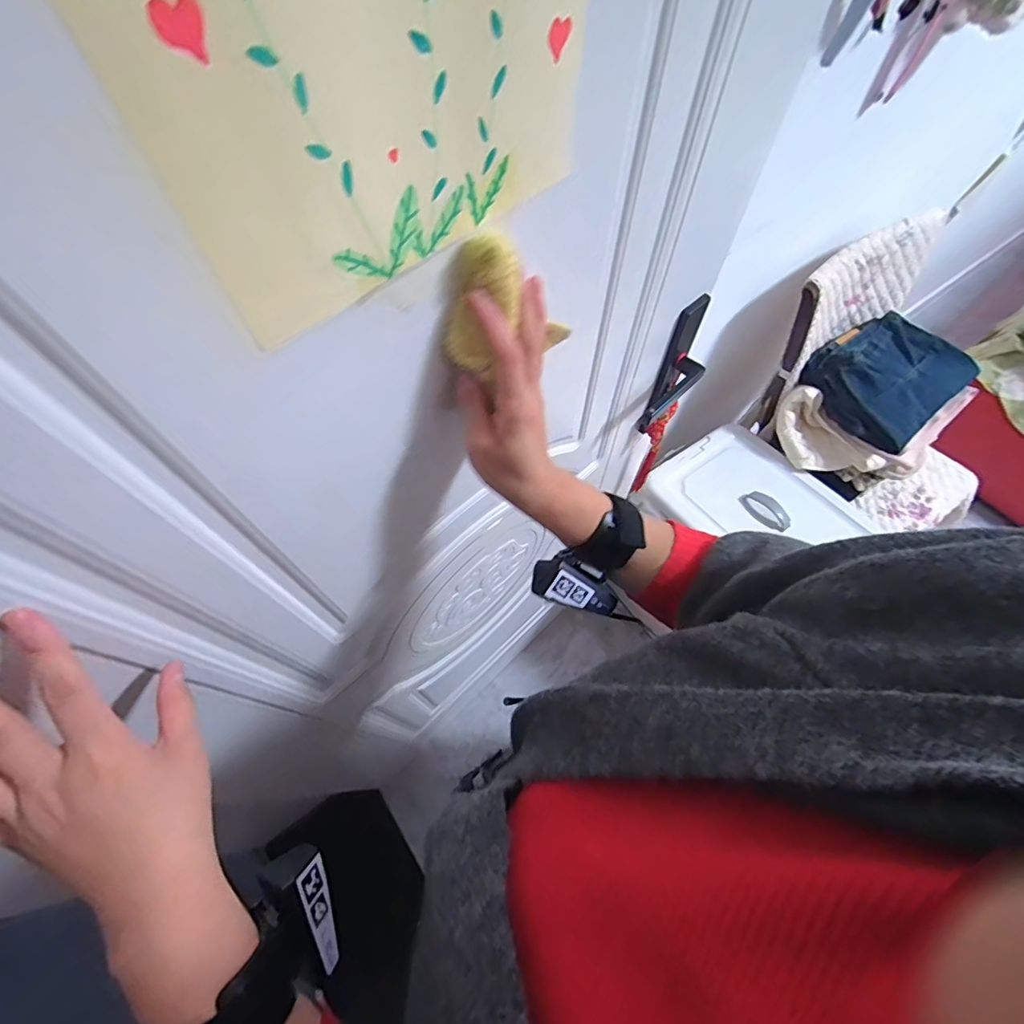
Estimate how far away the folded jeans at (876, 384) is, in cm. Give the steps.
Endpoints: (838, 427), (934, 334)
Physical span ≈ 28.3 cm
Span in pixels = sqrt((934 - 838)^2 + (427 - 334)^2) = 134 px
Focal length ≈ 490 px
Distance from the camera = focal length * physical span / span in pixels = 490 * 28.3 / 134 = 103.5 cm
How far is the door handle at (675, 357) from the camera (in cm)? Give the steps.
Endpoints: (697, 297), (646, 430)
Physical span ≈ 19.7 cm
Span in pixels = sqrt((697 - 646)^2 + (430 - 297)^2) = 142 px
Distance from the camera = focal length * physical span / span in pixels = 490 * 19.7 / 142 = 68.0 cm
